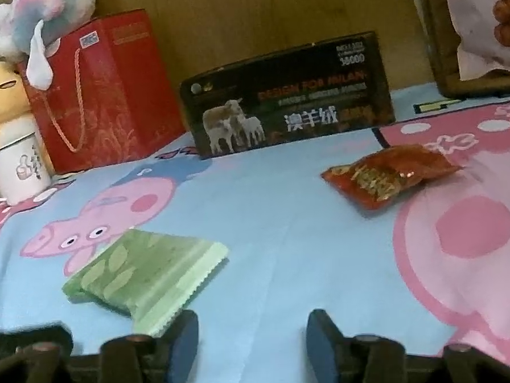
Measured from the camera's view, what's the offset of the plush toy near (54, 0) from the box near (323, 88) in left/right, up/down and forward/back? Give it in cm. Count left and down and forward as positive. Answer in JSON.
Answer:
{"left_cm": 33.5, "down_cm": -17.9, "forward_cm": 10.9}
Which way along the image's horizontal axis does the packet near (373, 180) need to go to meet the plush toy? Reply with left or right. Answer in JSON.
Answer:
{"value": "left"}
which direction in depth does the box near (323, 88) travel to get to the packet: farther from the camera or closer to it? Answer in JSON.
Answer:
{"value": "closer"}
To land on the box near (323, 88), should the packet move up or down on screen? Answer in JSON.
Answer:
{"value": "up"}
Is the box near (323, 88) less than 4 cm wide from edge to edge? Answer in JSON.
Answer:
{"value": false}
